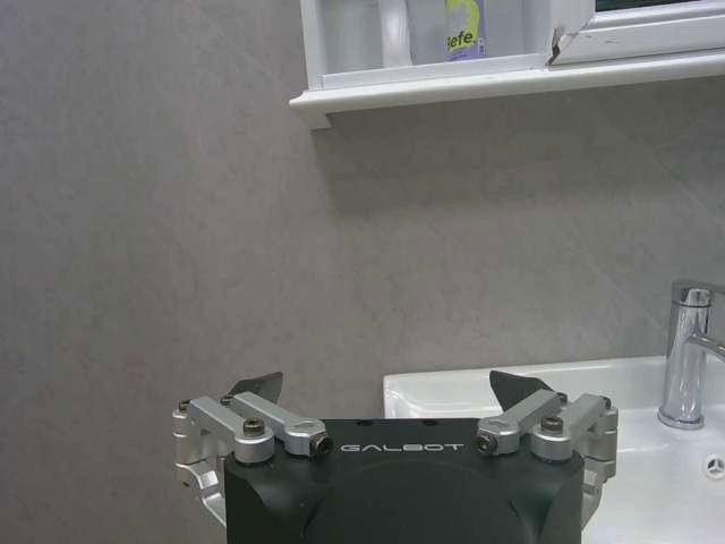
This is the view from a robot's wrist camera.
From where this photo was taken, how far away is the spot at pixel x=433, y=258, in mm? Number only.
648
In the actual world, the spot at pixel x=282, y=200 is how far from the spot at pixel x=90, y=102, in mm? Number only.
317
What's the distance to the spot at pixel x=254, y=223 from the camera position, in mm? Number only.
657
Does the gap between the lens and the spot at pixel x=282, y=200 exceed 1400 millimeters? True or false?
false
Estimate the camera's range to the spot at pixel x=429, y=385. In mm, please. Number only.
649
